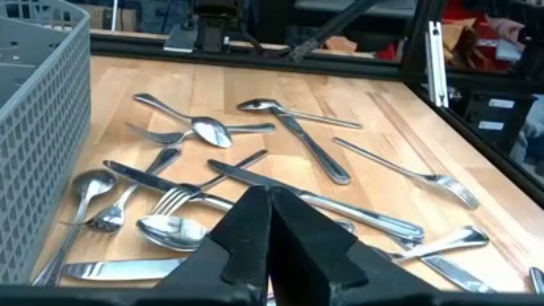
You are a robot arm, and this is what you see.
### Along the viewing direction, how far away is the spot at pixel x=337, y=124, in centimeters? Leave out the unit.
59

### Which has the lower depth value, the spot at pixel x=76, y=302 or the spot at pixel x=134, y=91?
spot at pixel x=76, y=302

### the depth at the spot at pixel x=317, y=59, in centimeters? Leave out the unit.
78

### The spot at pixel x=231, y=139 or the spot at pixel x=151, y=204, farther from camera?
spot at pixel x=231, y=139

### Are the camera and the spot at pixel x=157, y=104 separated by more than 77 cm? Answer yes or no.
no

